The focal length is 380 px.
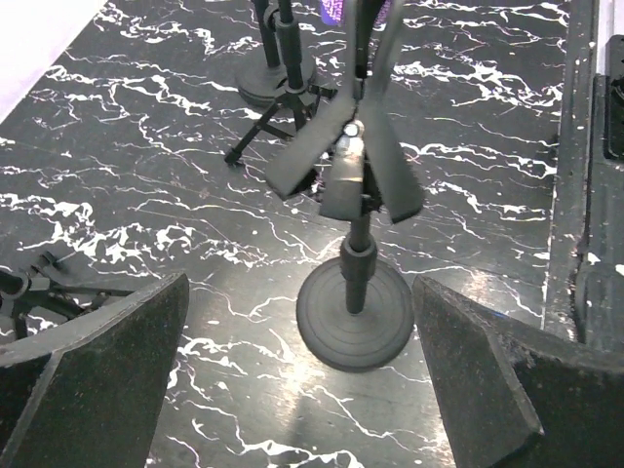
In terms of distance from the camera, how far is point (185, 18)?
59.2cm

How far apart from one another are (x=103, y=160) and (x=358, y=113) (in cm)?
45.2

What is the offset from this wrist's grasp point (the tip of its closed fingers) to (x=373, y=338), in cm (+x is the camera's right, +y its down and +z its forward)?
(6.3, 7.2, 19.0)

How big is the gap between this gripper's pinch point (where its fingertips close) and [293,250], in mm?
247

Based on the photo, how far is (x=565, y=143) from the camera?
1.398ft

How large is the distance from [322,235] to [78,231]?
0.28 m

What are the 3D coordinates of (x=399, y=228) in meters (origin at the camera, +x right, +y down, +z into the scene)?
(0.098, -0.009, 0.396)

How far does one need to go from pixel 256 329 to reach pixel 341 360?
3.35 inches

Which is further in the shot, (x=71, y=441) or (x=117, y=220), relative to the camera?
(x=117, y=220)

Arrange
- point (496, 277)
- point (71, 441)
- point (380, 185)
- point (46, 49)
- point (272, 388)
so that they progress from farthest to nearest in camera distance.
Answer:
1. point (46, 49)
2. point (496, 277)
3. point (272, 388)
4. point (380, 185)
5. point (71, 441)

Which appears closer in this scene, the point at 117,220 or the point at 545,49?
the point at 117,220

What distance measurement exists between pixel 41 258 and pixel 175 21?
41.0 cm

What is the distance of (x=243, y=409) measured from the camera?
13.08 inches

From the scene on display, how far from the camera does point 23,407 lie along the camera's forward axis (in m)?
0.06

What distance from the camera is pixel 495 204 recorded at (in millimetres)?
398

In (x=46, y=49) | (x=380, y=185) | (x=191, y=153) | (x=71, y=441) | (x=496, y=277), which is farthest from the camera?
(x=46, y=49)

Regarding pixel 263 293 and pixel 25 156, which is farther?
pixel 25 156

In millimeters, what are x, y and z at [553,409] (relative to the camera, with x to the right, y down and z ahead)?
(44, 31, 67)

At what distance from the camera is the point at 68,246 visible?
1.394 ft

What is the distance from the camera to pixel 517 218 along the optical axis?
38.9 centimetres

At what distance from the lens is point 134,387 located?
0.337ft

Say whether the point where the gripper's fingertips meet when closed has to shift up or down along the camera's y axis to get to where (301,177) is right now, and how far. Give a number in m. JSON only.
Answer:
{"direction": "up", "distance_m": 0.037}

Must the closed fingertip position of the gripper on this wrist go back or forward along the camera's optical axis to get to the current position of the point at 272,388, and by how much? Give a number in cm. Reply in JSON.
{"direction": "forward", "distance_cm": 18.9}

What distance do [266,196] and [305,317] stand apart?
145mm

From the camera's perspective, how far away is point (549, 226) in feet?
1.25

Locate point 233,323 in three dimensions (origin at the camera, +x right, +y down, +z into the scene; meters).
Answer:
(-0.069, 0.083, 0.368)

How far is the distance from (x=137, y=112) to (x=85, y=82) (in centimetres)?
11.7
